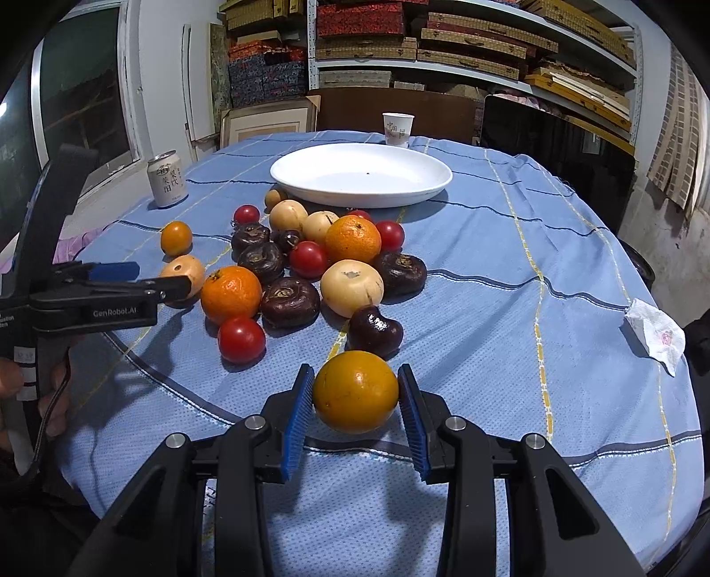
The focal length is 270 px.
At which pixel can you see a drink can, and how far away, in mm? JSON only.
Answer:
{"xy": [167, 180], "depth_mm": 331}

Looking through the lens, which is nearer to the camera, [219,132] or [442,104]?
[442,104]

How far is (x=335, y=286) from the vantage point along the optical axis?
0.179 metres

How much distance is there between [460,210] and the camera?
1.059 ft

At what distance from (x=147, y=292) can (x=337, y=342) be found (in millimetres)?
128

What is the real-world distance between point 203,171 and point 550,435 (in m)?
0.673

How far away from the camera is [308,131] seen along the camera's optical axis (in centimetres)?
124.2

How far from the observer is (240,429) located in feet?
0.227

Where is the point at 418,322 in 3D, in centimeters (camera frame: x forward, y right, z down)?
(19.1, 4.3, 1.4)

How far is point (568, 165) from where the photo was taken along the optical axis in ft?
3.133

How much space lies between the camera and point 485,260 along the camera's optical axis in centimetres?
24.5

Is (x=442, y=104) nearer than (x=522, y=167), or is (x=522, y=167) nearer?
(x=522, y=167)

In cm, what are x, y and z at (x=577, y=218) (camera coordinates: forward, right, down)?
(33.3, 37.0, -14.2)

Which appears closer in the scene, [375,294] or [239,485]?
[239,485]

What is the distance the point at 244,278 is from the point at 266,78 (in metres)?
1.743

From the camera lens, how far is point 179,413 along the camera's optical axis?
130mm

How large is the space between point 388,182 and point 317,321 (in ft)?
0.865

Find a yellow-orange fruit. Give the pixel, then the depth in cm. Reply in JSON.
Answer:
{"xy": [355, 391], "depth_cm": 10.1}

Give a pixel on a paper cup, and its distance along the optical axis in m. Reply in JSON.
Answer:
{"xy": [397, 129], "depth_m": 0.521}

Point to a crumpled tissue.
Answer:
[656,335]

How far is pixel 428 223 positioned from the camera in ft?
0.972

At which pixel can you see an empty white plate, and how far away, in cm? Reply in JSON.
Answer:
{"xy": [362, 174], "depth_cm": 38.8}
